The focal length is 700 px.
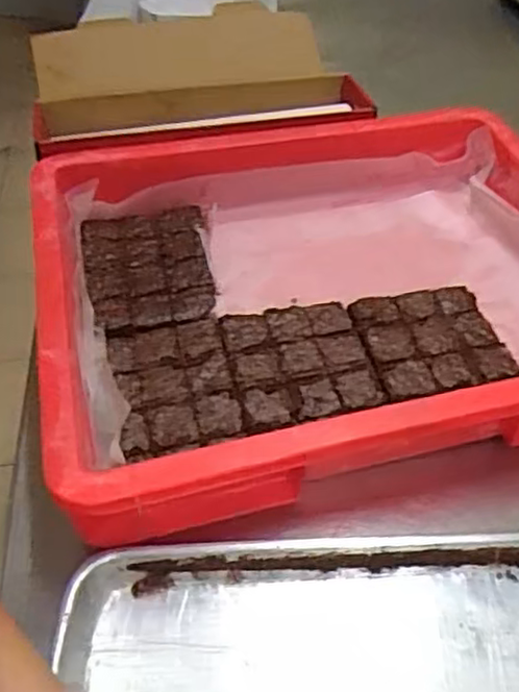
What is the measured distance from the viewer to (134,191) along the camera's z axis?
65.4 centimetres

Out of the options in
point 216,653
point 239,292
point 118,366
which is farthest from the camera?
point 239,292

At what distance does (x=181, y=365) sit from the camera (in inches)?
21.09

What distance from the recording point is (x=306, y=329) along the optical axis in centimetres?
55.8

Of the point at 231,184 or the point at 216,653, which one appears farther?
the point at 231,184

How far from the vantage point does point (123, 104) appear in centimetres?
71.8

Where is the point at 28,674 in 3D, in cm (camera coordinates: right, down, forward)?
(-10.1, 14.4, 32.9)

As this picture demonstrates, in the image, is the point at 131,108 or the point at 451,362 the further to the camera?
the point at 131,108

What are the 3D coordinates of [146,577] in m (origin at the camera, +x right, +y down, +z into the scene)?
(-0.067, 0.139, 0.441)

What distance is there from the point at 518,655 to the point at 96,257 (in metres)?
0.444

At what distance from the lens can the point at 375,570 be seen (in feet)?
1.456

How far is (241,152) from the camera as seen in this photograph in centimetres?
66.2

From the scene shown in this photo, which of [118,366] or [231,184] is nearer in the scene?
[118,366]

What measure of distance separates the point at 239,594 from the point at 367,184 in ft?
1.411

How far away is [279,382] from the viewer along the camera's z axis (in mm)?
524

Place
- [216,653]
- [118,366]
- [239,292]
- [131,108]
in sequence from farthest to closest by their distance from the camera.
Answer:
[131,108] > [239,292] > [118,366] > [216,653]

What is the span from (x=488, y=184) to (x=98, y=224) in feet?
1.232

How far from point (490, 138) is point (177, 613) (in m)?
0.535

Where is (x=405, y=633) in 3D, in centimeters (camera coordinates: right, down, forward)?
(8.8, 17.0, 42.0)

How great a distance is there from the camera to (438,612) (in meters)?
0.430

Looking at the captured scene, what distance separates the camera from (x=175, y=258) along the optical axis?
61.7 centimetres

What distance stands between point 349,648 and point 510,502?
6.30 inches

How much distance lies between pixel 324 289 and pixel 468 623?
0.316m
